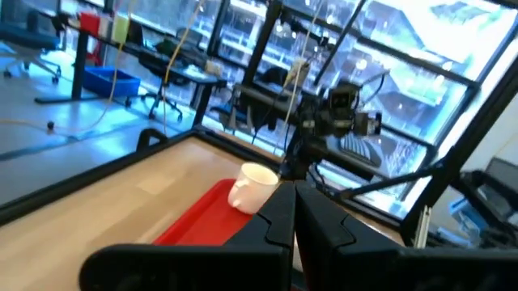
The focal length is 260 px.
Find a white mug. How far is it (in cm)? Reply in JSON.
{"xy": [256, 183], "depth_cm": 54.9}
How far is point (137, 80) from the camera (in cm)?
348.3
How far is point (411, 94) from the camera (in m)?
3.310
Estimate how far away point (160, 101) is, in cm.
352.7
